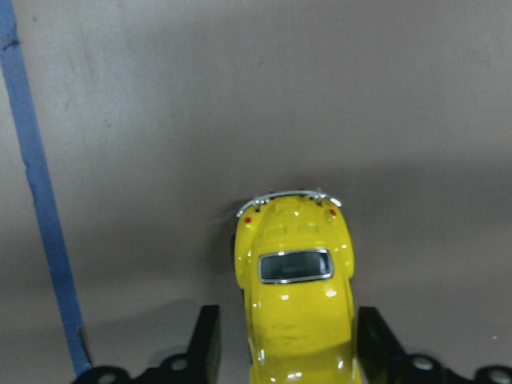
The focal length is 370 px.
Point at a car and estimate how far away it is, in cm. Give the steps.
Location: (298, 305)
Opposite edges: (243, 292), (350, 286)
Span in the image = √((350 − 243)² + (292 − 286)²) = 107 px
Real span ≈ 4.1 cm
Distance = focal length × real span / span in the image = 370 × 4.1 / 107 = 14.2 cm
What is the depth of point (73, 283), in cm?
17.6
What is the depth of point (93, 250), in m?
0.173
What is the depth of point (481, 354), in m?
0.176
